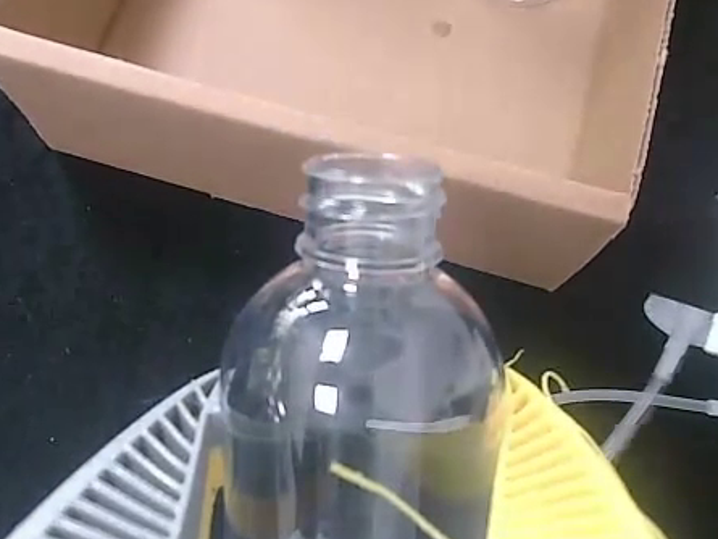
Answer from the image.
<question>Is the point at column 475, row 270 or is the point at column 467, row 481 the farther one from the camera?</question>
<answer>the point at column 475, row 270</answer>
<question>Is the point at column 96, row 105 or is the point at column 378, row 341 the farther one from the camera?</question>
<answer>the point at column 96, row 105</answer>
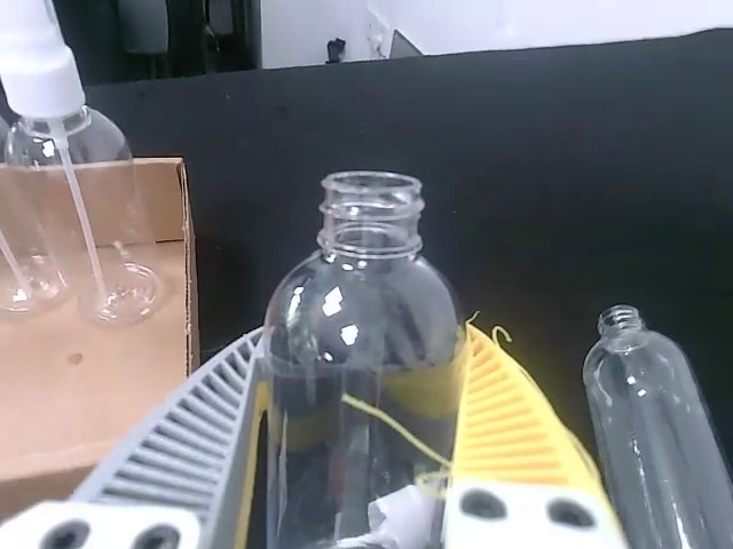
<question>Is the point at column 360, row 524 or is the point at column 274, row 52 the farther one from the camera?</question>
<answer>the point at column 274, row 52</answer>
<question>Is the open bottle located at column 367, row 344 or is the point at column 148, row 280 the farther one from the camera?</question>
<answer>the point at column 148, row 280</answer>
